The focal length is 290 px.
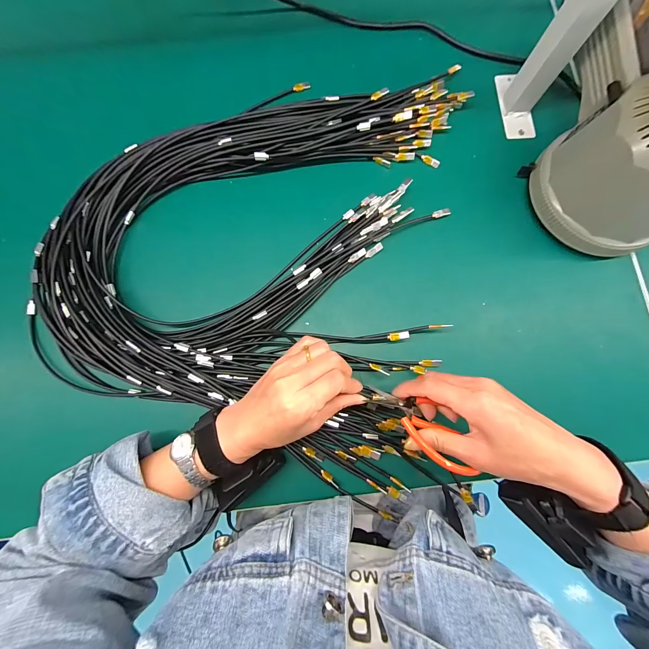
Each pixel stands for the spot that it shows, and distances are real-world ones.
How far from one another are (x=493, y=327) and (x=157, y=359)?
381 millimetres

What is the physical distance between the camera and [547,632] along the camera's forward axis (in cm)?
17.0

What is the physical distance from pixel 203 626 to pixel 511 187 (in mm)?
506

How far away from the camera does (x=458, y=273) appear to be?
1.161ft

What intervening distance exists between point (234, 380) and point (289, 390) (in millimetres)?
124

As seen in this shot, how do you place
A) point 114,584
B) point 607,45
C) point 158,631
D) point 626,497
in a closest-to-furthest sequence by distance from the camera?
point 158,631 → point 626,497 → point 114,584 → point 607,45

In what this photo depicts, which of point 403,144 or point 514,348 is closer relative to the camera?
point 514,348

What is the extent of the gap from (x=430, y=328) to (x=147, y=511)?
1.039 ft

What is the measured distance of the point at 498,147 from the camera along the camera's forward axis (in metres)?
0.383

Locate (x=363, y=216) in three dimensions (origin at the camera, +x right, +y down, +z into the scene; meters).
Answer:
(0.047, -0.129, 0.349)

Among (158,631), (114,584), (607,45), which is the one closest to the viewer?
(158,631)

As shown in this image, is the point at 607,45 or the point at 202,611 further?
the point at 607,45

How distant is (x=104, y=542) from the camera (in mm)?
230

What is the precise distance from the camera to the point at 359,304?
34.9cm

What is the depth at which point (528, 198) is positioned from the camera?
36.4 centimetres

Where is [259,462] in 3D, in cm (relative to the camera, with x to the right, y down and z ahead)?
(-6.2, 13.2, 27.7)

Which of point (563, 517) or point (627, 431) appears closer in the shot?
point (563, 517)

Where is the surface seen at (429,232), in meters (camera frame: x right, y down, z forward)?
(0.131, -0.114, 0.360)

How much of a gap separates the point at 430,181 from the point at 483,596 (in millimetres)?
403

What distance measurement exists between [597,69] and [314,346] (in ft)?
1.424

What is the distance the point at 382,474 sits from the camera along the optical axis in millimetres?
313

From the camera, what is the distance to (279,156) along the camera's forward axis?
35.7 cm

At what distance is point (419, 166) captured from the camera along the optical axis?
37.6 centimetres
